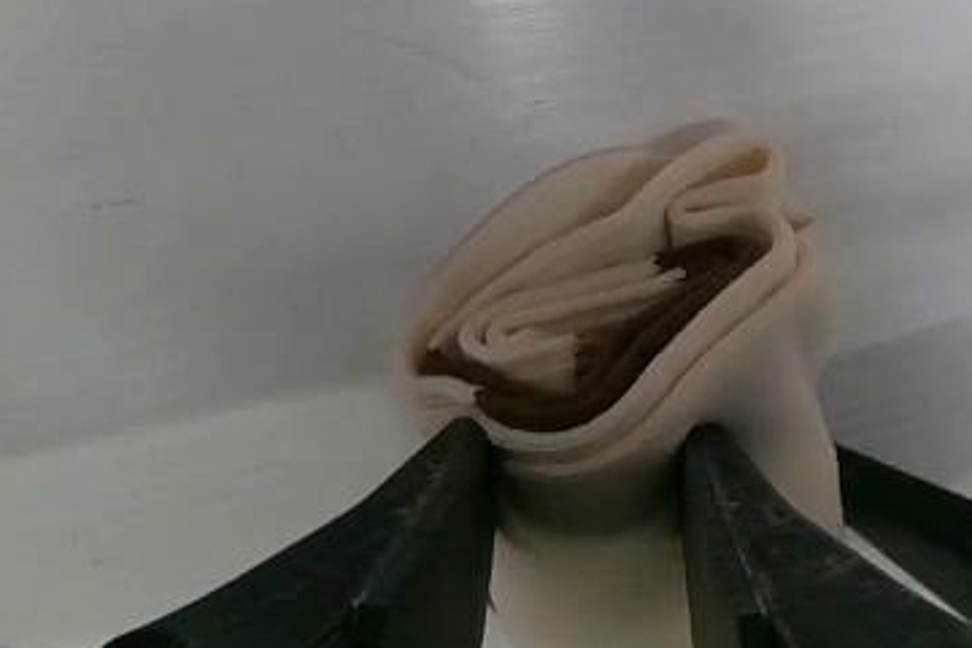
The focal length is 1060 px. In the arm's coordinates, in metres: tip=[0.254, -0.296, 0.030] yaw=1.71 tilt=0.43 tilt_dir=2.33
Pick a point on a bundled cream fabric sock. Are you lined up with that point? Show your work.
Bundled cream fabric sock: at (635, 303)
Going straight down, the gripper lands at: (586, 440)
Gap right in the picture ≈ 0.012 m
Gap up in the picture ≈ 0.013 m
Picture right, in the arm's axes = (cos(yaw), sin(yaw)) = (cos(1.71), sin(1.71)) = (-0.139, 0.990)
Picture up, in the arm's axes = (-sin(yaw), cos(yaw)) = (-0.990, -0.139)
Move = gap right × picture right + gap up × picture up = 0.012 × (-0.139, 0.990) + 0.013 × (-0.990, -0.139) = (-0.015, 0.010) m
Target = tip + move = (0.254, -0.296) + (-0.015, 0.010) = (0.239, -0.286) m
Length of the move = √((-0.015)² + 0.010²) = 0.018 m
Lined up (within 0.02 m)? 0.018 < 0.02, so yes
